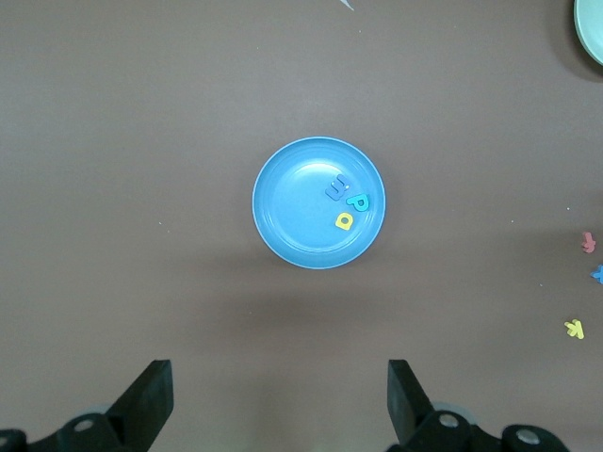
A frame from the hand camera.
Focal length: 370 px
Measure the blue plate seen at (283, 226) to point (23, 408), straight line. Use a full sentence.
The direct distance between the blue plate seen at (283, 226) and point (23, 408) works out to 546 mm.

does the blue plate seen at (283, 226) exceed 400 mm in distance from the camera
yes

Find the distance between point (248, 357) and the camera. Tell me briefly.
The z-distance from the camera to point (248, 357) is 605 mm.

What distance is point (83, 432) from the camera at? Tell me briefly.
Measured from the camera, point (83, 432) is 100 mm away.

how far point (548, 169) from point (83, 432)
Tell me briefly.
The estimated distance from point (83, 432) to point (548, 169) is 650 mm.

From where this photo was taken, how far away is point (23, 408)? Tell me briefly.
The photo places point (23, 408) at a depth of 618 mm.

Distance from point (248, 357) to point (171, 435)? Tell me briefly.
From point (171, 435) to point (248, 357) it is 200 mm.

